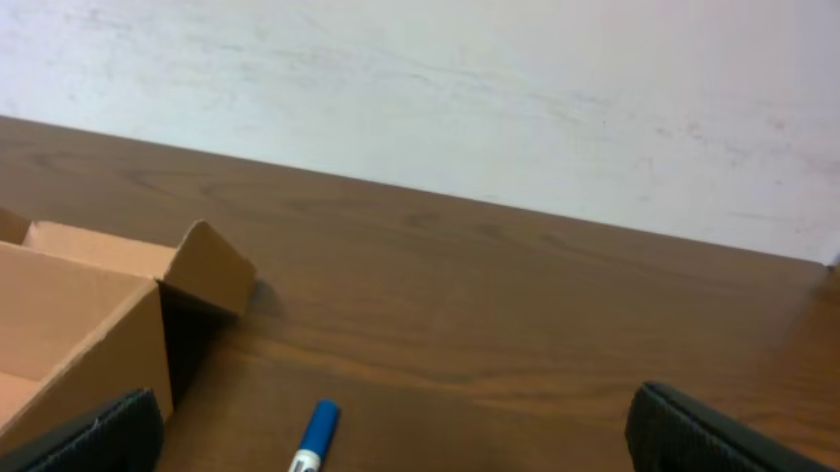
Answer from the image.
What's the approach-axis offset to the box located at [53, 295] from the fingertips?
0.139 metres.
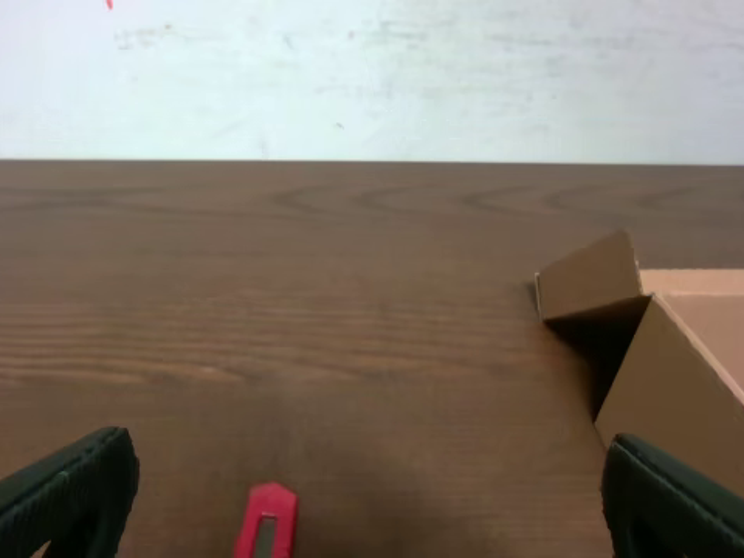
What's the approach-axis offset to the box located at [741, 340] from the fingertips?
0.155 metres.
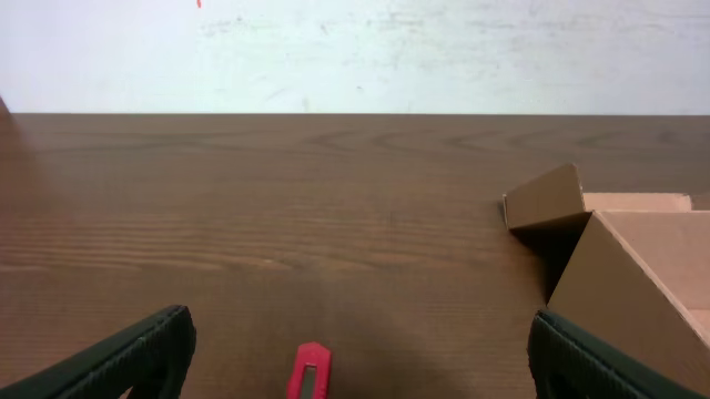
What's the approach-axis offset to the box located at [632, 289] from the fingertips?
0.090 metres.
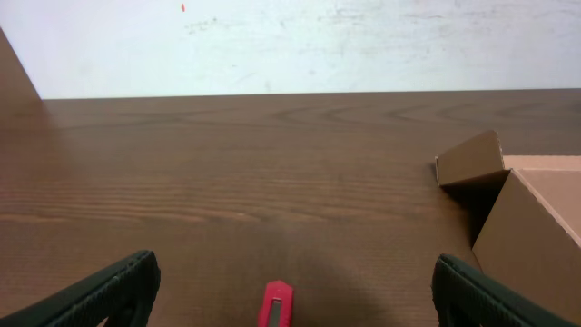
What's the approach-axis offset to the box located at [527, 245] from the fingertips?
0.096 metres.
